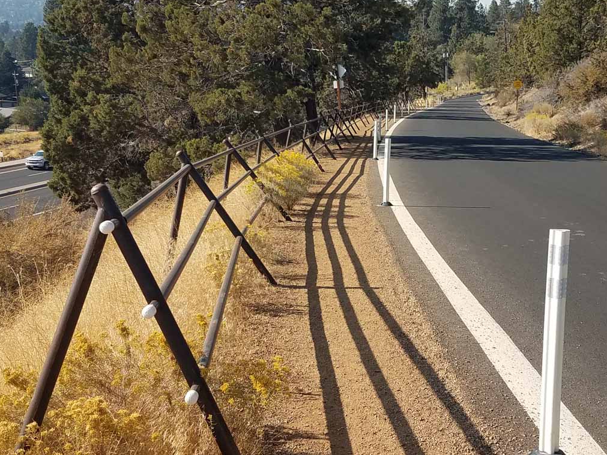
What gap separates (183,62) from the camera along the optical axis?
2603 centimetres

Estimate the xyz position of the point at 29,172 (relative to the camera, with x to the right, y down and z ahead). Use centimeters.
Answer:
(-2077, -429, 6007)

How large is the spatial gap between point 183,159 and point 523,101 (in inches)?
2101

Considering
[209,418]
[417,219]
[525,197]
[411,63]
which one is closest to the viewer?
[209,418]

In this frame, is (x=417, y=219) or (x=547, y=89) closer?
(x=417, y=219)

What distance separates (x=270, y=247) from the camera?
28.6ft

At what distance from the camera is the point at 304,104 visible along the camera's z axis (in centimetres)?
2873

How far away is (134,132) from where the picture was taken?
1215 inches

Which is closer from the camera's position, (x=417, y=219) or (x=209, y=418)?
(x=209, y=418)

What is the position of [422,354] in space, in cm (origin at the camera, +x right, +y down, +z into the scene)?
(87, 92, 543)

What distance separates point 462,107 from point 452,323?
2761 inches

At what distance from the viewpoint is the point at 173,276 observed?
3.99m

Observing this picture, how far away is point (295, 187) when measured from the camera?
40.9 feet

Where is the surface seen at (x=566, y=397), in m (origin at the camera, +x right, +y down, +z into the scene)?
(1.63, 1.05, 4.57)

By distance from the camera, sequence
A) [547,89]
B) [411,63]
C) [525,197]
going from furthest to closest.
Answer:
[411,63] → [547,89] → [525,197]

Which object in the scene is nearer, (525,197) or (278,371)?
(278,371)

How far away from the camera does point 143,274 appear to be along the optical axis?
10.8 ft

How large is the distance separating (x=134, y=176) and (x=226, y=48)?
31.2 feet

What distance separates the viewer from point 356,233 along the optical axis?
10163mm

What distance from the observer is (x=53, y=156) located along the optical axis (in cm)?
3250

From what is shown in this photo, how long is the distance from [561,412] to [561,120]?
33497 millimetres

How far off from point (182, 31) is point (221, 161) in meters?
6.76

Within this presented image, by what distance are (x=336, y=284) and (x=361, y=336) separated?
1.63 meters
